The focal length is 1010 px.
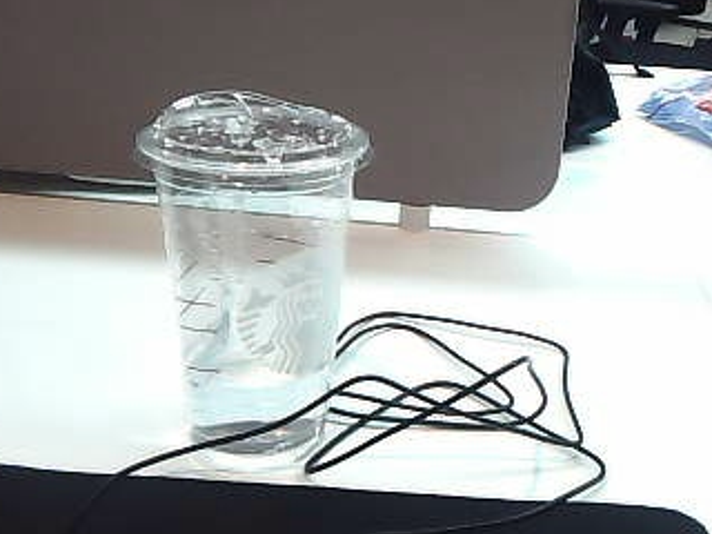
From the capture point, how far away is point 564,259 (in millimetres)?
700

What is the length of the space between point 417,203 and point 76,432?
1.077ft

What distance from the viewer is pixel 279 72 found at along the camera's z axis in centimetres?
70.1

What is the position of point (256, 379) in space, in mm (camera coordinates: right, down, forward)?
(-42, 48, 440)

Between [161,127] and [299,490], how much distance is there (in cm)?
16.1

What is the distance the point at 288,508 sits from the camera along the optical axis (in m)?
0.421

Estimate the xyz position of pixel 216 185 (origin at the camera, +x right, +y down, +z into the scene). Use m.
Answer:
(-0.053, -0.031, 0.395)

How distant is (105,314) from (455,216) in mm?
290

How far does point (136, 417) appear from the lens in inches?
19.36

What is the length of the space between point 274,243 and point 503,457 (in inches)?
5.97

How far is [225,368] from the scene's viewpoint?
0.439 meters

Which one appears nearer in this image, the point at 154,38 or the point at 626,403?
the point at 626,403

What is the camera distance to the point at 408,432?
485 millimetres

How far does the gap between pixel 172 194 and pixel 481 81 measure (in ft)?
1.104

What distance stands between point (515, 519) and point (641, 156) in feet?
2.023

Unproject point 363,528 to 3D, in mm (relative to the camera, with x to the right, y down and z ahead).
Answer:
(3, 105, 409)

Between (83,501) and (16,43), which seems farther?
(16,43)

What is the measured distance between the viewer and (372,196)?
732 mm

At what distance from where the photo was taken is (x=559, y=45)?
669 millimetres

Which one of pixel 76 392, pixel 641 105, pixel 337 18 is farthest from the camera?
pixel 641 105

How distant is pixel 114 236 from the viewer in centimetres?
70.5

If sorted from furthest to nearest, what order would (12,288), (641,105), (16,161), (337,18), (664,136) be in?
(641,105) → (664,136) → (16,161) → (337,18) → (12,288)

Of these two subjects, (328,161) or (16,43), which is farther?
(16,43)
